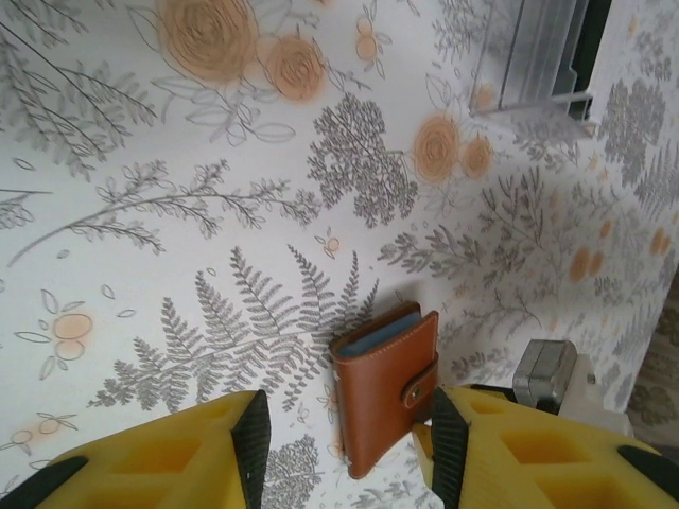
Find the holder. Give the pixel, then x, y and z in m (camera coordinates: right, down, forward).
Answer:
(384, 392), at (0.026, 0.086, 0.258)

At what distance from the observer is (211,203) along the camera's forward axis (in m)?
0.182

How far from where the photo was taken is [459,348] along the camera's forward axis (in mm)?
331

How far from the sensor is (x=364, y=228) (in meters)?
0.239

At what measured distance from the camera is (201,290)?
0.190 metres

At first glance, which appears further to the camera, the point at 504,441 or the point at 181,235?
the point at 181,235

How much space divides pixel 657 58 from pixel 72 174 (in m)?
0.512

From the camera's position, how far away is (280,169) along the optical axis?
198mm

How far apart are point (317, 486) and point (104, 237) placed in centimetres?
21.1

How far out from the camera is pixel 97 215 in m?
0.157

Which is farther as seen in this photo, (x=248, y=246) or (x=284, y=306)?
(x=284, y=306)

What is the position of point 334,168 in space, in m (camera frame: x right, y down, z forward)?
(-0.004, -0.045, 0.216)

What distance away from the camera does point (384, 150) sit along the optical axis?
0.232 metres

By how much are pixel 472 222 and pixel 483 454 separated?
0.826ft

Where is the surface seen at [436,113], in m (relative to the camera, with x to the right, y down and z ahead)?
(0.056, -0.085, 0.248)

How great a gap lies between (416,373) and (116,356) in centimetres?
18.1

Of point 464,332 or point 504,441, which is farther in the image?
point 464,332

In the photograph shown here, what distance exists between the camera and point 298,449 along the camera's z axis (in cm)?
25.4
